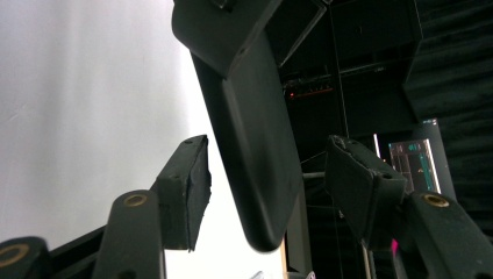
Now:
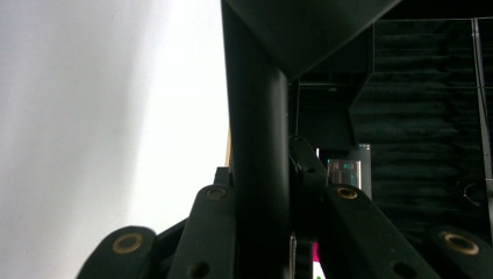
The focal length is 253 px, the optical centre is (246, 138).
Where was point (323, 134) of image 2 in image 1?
[378, 118]
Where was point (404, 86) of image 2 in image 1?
[467, 45]
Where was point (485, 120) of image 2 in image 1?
out of view
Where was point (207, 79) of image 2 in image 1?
hidden
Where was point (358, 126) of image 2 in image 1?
[418, 101]
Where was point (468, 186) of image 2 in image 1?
out of view
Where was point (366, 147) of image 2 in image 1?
[432, 122]
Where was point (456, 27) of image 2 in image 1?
out of view
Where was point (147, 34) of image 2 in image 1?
[175, 65]
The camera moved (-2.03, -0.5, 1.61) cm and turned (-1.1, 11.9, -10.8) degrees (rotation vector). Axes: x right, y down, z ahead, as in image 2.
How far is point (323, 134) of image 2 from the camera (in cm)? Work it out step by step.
Same point in image 1: (378, 118)
Lens distortion: small
Corrected for the turn = (378, 118) rotated by (1.1, -11.9, 10.8) degrees = (319, 133)
Parallax in x = 319 − 323 = -4 px, too small to triangulate
Depth ≈ 180.2 cm
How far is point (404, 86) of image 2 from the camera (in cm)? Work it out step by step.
Same point in image 1: (467, 45)
Lens distortion: small
Corrected for the turn = (467, 45) rotated by (1.1, -11.9, 10.8) degrees = (400, 86)
Parallax in x = 400 − 404 = -4 px, too small to triangulate
Depth ≈ 226.9 cm
